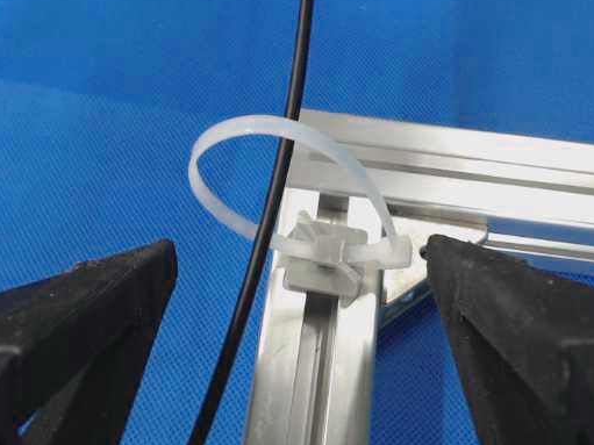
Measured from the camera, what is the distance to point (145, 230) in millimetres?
224

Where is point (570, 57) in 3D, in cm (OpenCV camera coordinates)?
(9.6, -5.8, 26.3)

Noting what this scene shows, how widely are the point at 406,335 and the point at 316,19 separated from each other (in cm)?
12.2

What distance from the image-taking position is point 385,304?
0.622 feet

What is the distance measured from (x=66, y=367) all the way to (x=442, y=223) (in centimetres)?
12.1

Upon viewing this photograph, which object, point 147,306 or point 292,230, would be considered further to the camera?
point 292,230

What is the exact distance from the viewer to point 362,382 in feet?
0.579

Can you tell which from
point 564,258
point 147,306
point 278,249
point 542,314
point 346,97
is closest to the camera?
point 542,314

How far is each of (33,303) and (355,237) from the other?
0.315ft

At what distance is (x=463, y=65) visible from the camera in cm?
26.0

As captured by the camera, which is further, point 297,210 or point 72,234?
point 72,234

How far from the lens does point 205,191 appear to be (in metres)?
0.170

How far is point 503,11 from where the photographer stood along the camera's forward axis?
273 mm

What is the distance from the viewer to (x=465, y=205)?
199 mm

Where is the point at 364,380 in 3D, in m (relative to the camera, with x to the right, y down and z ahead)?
(0.016, 0.037, 0.177)

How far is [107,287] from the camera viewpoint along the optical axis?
0.389 ft

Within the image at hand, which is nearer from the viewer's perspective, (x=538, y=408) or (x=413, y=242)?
(x=538, y=408)

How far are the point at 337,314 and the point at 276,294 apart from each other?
16 mm

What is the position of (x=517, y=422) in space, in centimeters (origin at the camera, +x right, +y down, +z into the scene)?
(3.5, 3.2, 12.0)

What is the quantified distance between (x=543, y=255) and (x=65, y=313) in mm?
143

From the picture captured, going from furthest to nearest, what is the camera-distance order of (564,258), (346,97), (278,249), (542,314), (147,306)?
(346,97), (564,258), (278,249), (147,306), (542,314)

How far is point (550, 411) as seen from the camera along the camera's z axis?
3.79 inches
